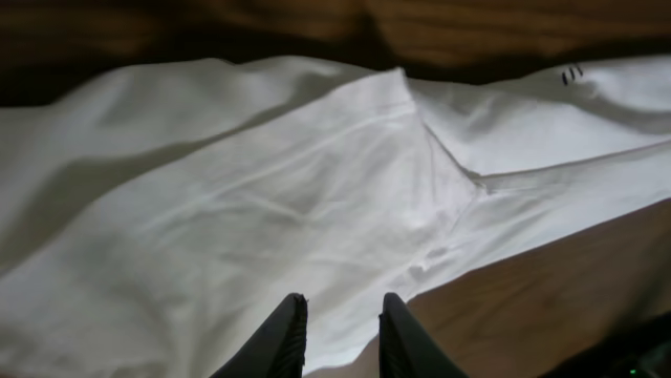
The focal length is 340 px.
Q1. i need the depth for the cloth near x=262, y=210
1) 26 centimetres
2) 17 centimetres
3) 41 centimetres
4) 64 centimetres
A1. 2

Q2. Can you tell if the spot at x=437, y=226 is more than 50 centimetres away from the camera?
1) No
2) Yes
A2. 1

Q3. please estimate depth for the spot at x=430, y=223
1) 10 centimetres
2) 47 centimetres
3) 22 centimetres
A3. 3

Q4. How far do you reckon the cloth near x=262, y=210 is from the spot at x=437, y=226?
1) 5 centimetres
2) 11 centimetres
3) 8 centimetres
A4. 2

